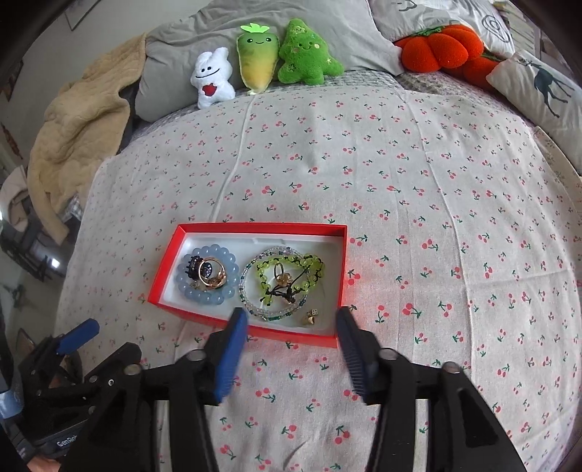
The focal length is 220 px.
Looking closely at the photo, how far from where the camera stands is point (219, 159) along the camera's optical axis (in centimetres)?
34.7

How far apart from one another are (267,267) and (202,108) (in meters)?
0.55

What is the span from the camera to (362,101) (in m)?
0.31

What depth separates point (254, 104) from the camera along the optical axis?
0.36m

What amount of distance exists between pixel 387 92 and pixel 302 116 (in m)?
0.18

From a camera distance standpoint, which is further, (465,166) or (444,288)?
(465,166)

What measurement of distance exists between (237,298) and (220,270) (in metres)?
0.03

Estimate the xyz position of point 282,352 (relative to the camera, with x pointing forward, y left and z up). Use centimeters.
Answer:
(19.0, 0.9, -8.8)

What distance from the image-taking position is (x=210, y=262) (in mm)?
207

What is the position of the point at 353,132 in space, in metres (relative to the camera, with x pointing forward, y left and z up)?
(0.301, -0.094, 0.190)

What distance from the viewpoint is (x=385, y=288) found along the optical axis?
0.20 m

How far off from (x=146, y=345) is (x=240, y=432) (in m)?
0.15

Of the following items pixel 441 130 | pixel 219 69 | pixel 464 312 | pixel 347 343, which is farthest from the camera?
pixel 219 69

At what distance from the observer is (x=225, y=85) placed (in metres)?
0.45

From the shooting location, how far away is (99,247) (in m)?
0.34

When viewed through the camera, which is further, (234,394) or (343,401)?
(234,394)

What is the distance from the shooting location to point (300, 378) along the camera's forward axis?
174 mm

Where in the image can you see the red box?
[254, 332]
